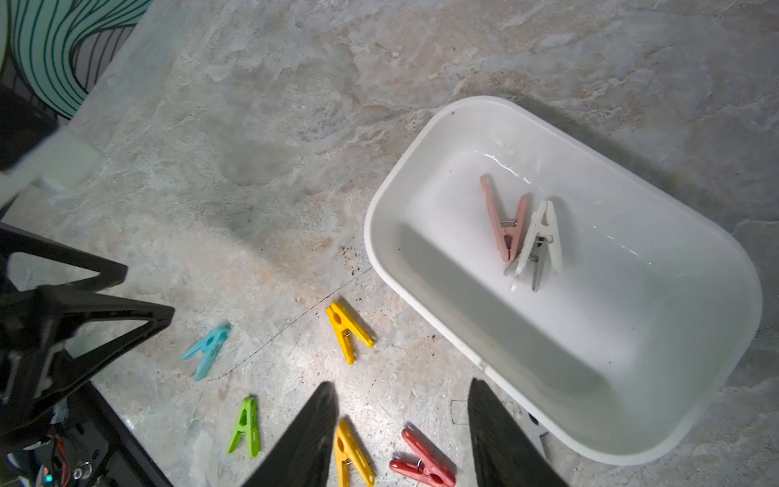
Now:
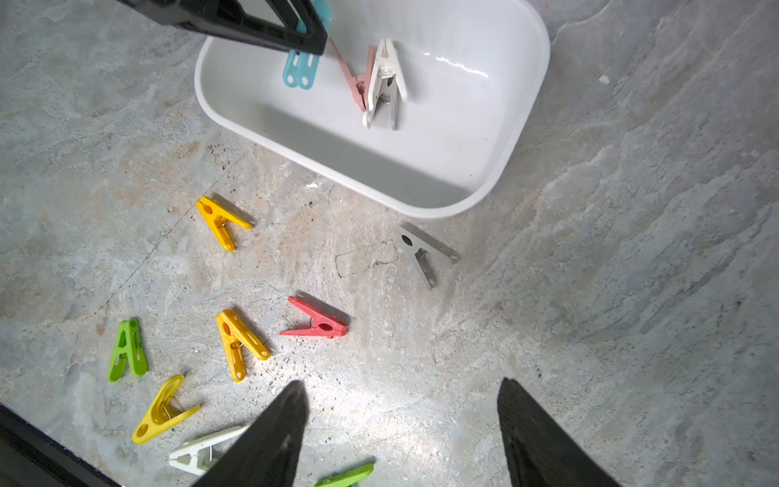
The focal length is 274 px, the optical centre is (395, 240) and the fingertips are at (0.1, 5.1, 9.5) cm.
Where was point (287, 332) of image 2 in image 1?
[395, 467]
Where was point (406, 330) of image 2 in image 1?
out of view
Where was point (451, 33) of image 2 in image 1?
[622, 217]
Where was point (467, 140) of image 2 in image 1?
[612, 323]
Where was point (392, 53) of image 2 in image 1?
[552, 221]
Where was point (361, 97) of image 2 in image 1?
[507, 249]
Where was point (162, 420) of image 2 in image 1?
out of view
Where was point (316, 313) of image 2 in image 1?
[427, 457]
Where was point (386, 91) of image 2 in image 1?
[536, 252]
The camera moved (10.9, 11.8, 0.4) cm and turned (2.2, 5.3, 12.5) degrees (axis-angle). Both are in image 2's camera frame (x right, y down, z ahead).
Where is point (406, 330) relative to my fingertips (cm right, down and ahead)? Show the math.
Same point in image 1: out of view, so can't triangulate
Estimated depth ~ 22.5 cm
Right of the camera ~ 0.9 cm
Down from the camera ~ 6.9 cm
From the fingertips = (right, down, depth) - fingertips = (0.9, 6.9, 22.5) - (0.1, 5.1, 9.5) = (0.8, 1.8, 13.0) cm
Between the fingers? no
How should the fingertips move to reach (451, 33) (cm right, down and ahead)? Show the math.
Same point in image 1: (622, 217)
Lens distortion: small, but non-square pixels can throw off triangulation
Estimated depth ~ 24.0 cm
Right of the camera ~ 4.9 cm
Down from the camera ~ -17.0 cm
From the fingertips = (right, down, depth) - fingertips = (4.9, -17.0, 24.0) - (0.1, 5.1, 9.5) = (4.8, -22.1, 14.5) cm
Between the fingers? no
